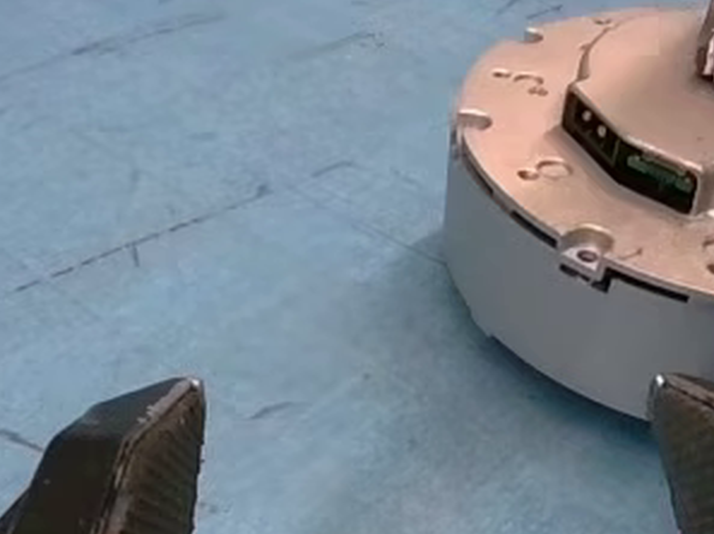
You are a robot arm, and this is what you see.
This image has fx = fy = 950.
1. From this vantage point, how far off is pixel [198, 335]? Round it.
roughly 0.17 m
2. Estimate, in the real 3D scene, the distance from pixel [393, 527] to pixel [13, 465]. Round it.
roughly 0.06 m
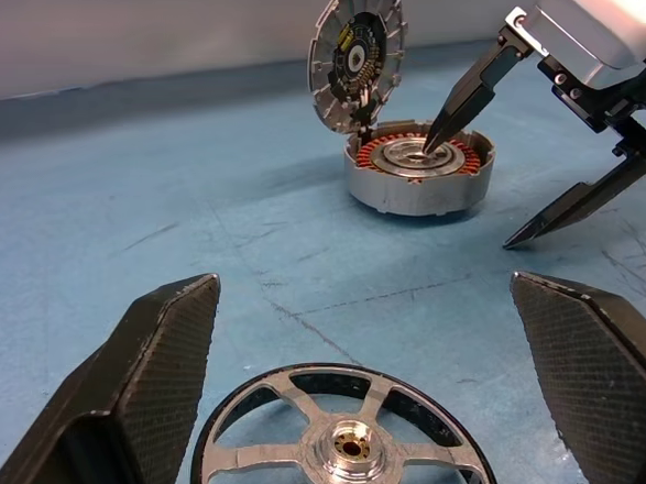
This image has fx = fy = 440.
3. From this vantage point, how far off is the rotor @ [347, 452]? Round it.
roughly 0.12 m
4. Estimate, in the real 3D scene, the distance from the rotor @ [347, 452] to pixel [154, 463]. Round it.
roughly 0.07 m
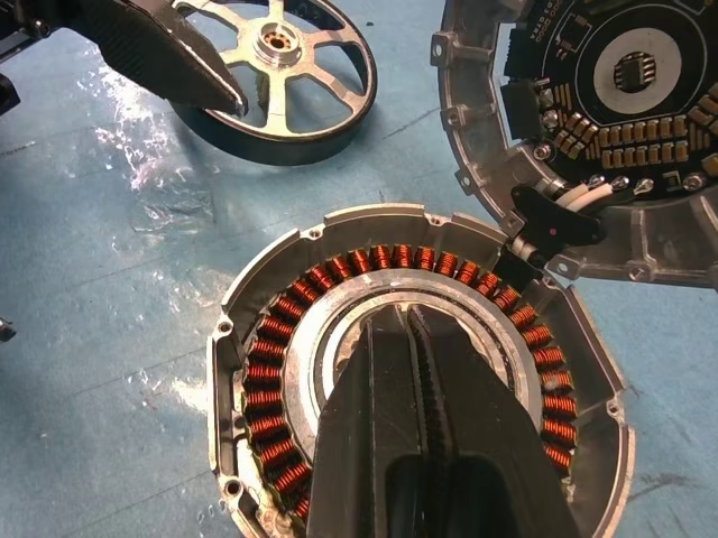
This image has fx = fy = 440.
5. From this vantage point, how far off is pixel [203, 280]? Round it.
roughly 0.14 m
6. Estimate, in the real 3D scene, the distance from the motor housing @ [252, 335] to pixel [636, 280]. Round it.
roughly 0.09 m
